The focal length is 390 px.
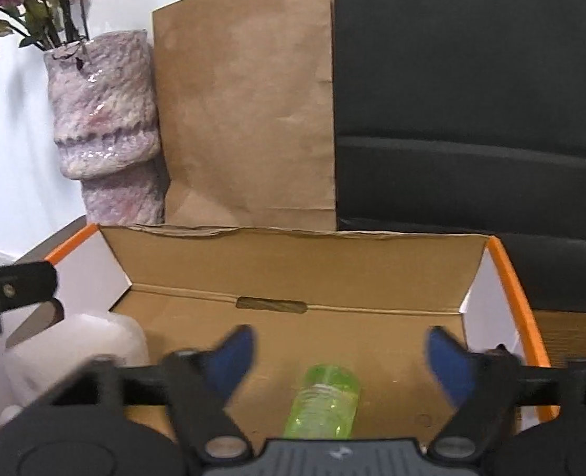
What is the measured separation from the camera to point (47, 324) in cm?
25.1

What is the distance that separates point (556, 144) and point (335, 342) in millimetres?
206

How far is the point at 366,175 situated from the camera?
274mm

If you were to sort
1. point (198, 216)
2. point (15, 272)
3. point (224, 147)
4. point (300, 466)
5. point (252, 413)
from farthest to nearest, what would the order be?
point (198, 216) → point (224, 147) → point (252, 413) → point (15, 272) → point (300, 466)

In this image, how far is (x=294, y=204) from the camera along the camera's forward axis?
13.64 inches

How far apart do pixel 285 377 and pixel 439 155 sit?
180mm

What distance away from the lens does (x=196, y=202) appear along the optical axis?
403 mm

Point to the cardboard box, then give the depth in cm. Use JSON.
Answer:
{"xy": [288, 260], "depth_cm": 28.5}

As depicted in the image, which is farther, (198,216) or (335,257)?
(198,216)

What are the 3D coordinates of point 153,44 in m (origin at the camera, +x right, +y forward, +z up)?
(-0.167, 0.389, 0.220)

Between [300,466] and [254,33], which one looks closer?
[300,466]

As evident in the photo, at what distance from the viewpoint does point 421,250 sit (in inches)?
9.91

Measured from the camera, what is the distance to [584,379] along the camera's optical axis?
0.217ft

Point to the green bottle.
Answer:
[322, 402]

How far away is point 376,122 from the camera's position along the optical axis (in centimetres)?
25.6

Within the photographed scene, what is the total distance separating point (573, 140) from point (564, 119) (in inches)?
0.62

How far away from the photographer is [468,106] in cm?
22.8

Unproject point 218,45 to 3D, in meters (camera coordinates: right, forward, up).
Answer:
(-0.073, 0.325, 0.176)

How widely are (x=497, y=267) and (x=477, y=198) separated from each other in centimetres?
6.1
